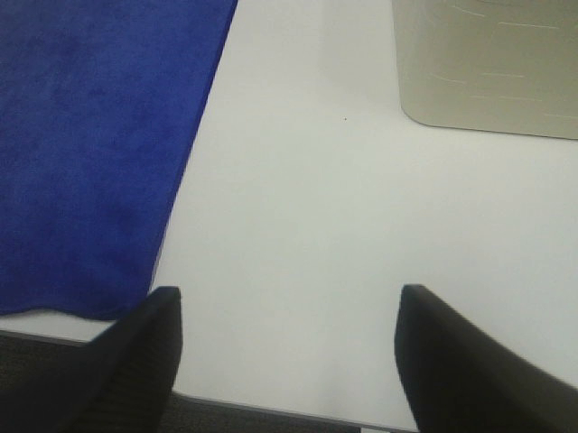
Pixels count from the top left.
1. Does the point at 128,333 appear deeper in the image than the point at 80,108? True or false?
false
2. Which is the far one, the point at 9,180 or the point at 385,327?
the point at 9,180
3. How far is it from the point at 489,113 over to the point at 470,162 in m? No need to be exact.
about 0.04 m
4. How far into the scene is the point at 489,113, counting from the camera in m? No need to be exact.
about 0.39 m
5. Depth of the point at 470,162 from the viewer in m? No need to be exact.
about 0.40 m
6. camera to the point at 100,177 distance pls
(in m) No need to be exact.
about 0.39 m
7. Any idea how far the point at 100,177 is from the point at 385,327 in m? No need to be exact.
about 0.27 m
